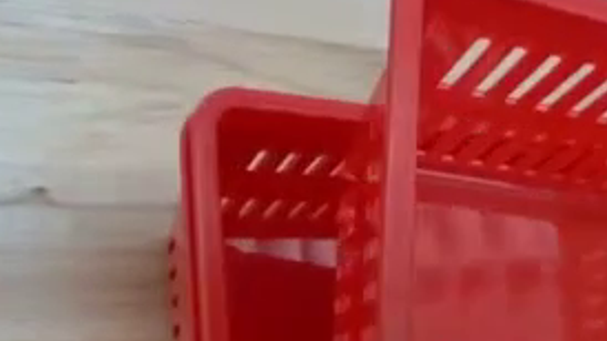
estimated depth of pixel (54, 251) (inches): 7.0
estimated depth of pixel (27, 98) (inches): 7.4
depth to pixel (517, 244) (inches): 6.5
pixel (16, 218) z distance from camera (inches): 7.0
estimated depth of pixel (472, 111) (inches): 5.5
